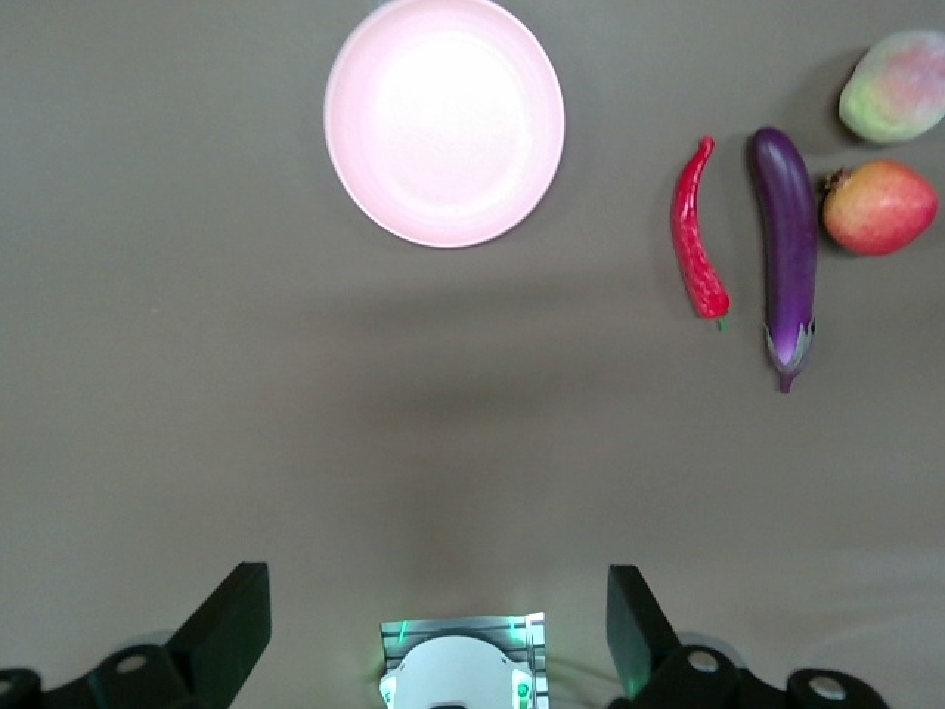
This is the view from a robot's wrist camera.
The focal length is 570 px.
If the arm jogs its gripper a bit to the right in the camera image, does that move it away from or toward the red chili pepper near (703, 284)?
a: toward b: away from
a

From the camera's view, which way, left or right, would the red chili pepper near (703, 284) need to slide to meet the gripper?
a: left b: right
a

